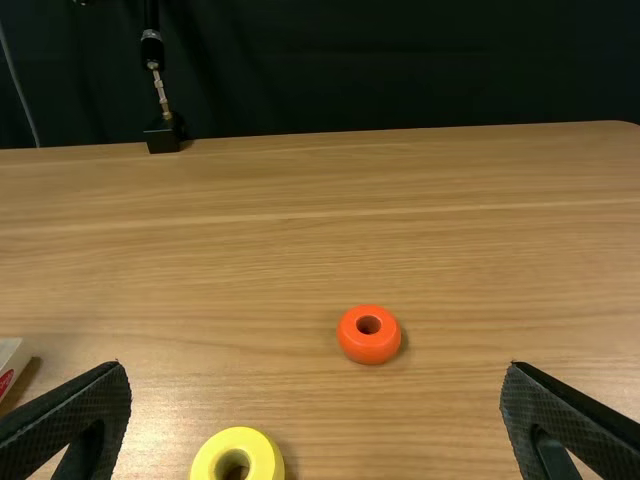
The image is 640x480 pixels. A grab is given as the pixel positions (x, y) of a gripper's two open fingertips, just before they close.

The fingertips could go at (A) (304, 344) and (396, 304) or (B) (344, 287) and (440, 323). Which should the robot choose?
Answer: A

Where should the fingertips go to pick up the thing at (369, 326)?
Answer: [[323, 338], [414, 345]]

